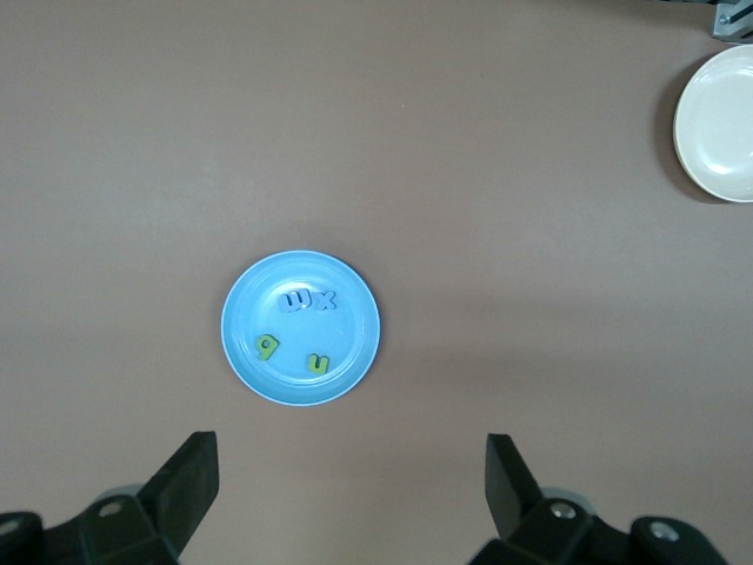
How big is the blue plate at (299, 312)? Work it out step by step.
Real size ≈ 19.9 cm
Edges: (221, 328), (379, 328)
Apparent size = 379 - 221 = 158 px
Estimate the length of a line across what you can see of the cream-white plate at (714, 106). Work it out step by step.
Real size ≈ 17.1 cm
Edges: (713, 58), (713, 193)
Apparent size = 193 - 58 = 135 px
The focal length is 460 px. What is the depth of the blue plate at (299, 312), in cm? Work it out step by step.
Distance = focal length · real size / apparent size = 460 · 19.9 / 158 = 57.9 cm
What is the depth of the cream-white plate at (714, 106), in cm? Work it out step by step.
Distance = focal length · real size / apparent size = 460 · 17.1 / 135 = 58.3 cm
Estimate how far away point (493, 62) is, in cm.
58.4
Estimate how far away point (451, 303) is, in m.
0.608
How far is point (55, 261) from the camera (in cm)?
57.4
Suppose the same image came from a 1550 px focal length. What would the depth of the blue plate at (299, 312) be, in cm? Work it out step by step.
Distance = focal length · real size / apparent size = 1550 · 19.9 / 158 = 195.2 cm
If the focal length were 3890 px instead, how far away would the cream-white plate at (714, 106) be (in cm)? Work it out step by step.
Distance = focal length · real size / apparent size = 3890 · 17.1 / 135 = 492.7 cm
